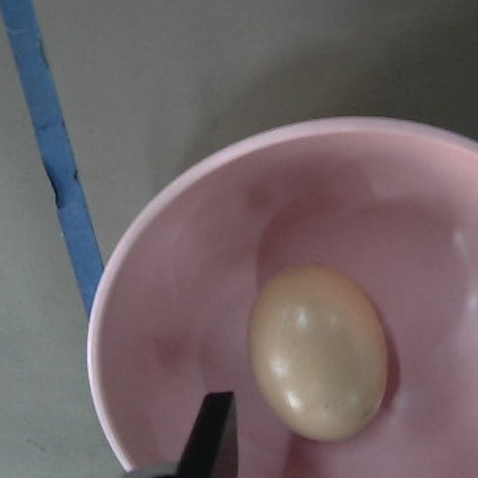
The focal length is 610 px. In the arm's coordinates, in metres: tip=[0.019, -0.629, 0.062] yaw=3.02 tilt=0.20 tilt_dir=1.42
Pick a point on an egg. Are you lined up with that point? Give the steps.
Egg: at (316, 338)
Going straight down, the gripper lands at: (354, 371)
Offset right in the picture ≈ -0.012 m
Offset up in the picture ≈ 0.010 m
Picture right, in the arm's axes = (cos(yaw), sin(yaw)) = (cos(3.02), sin(3.02)) = (-0.993, 0.121)
Picture up, in the arm's axes = (-sin(yaw), cos(yaw)) = (-0.121, -0.993)
Move = offset right × picture right + offset up × picture up = -0.012 × (-0.993, 0.121) + 0.010 × (-0.121, -0.993) = (0.011, -0.011) m
Target = tip + move = (0.019, -0.629) + (0.011, -0.011) = (0.030, -0.640) m
Distance to move = √(0.011² + (-0.011)²) = 0.016 m
Lined up (within 0.02 m)? 0.016 < 0.02, so yes
